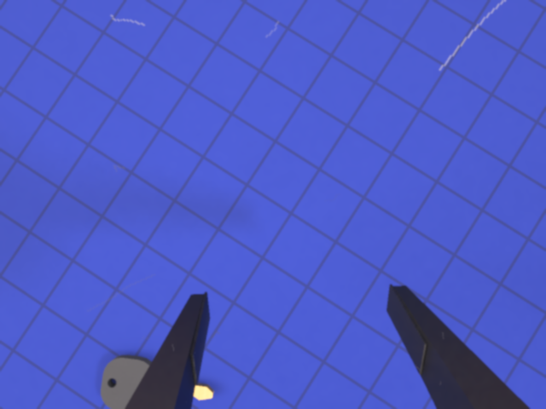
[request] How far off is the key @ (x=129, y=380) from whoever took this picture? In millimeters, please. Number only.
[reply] 152
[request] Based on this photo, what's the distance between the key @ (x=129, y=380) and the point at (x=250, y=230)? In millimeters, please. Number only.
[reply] 83
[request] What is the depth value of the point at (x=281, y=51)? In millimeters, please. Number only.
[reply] 162
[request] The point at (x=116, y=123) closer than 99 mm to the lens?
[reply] no
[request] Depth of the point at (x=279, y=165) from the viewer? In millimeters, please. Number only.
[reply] 159
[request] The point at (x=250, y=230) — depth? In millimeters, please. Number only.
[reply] 158
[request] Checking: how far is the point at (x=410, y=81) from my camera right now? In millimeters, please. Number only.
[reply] 161
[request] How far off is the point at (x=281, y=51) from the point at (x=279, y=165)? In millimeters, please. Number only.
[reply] 53
